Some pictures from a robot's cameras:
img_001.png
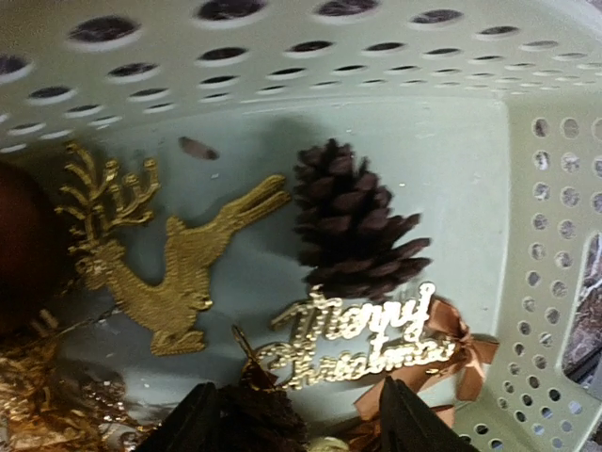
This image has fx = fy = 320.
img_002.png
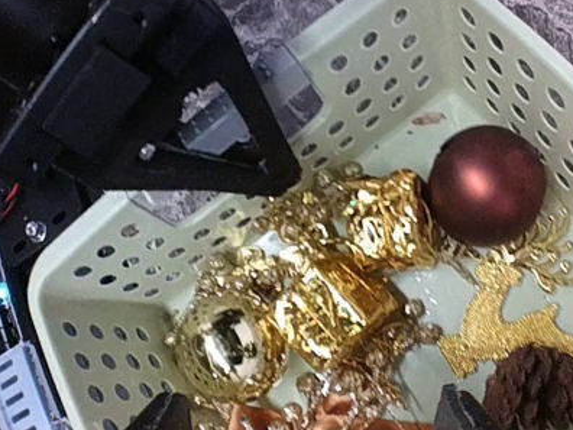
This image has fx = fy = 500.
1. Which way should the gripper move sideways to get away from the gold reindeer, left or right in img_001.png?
right
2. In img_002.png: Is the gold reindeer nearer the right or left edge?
right
